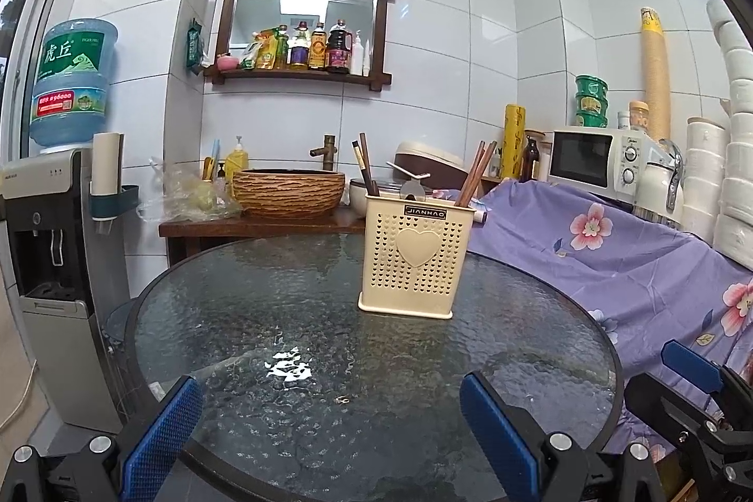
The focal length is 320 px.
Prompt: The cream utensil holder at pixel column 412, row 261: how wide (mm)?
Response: Just about 131 mm.

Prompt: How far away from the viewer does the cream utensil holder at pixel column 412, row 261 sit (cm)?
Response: Estimated at 40.8 cm.

